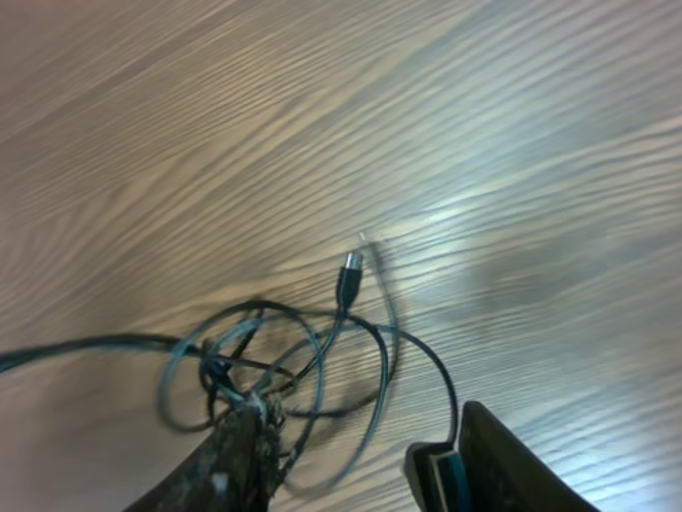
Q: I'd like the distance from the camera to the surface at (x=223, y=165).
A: The depth is 392 mm.
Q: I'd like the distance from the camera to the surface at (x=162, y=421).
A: The depth is 431 mm.
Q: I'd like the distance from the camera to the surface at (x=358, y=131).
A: The depth is 354 mm.
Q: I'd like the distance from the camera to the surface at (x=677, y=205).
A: The depth is 288 mm.
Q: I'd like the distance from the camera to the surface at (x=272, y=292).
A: The depth is 387 mm.
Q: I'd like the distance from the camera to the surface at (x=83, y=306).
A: The depth is 450 mm.
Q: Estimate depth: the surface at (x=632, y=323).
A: 302 mm from the camera.
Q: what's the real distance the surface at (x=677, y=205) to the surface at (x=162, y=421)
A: Roughly 450 mm in a straight line.
